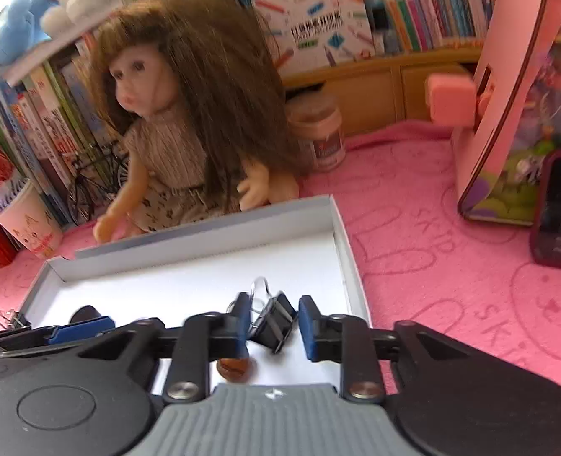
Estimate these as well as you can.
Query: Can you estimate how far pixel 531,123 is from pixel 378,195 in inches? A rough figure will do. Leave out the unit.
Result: 6
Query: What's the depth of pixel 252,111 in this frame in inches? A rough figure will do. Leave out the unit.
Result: 9
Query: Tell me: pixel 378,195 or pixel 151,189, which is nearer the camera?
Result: pixel 378,195
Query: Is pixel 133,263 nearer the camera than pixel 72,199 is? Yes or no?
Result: Yes.
